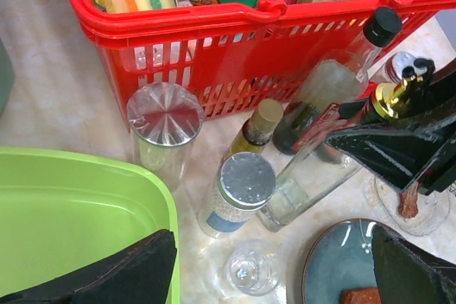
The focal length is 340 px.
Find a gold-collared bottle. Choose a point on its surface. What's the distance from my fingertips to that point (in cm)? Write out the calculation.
Where the fingertips would meet: pixel (271, 236), depth ≈ 14.9 cm
Gold-collared bottle: pixel (254, 136), depth ≈ 37.9 cm
Ahead = object depth − fingertip depth = 37.9 − 14.9 = 23.0 cm
Right of the fingertips ≈ -1.8 cm
Down from the fingertips ≈ -8.3 cm
Total distance = √(ahead² + right² + down²) = √(23.0² + (-1.8)² + (-8.3)²) = 24.5 cm
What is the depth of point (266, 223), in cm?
46.6
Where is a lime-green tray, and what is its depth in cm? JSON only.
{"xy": [66, 209], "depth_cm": 39.4}
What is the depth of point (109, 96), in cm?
46.1
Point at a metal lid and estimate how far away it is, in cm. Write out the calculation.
Position in the image: (164, 112)
Edges: (127, 114), (203, 114)
Span in pixels = 203 − 127 = 76 px
Physical span ≈ 6.8 cm
Distance from the camera = focal length × physical span / span in pixels = 340 × 6.8 / 76 = 30.4 cm
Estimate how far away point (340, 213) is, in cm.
52.3
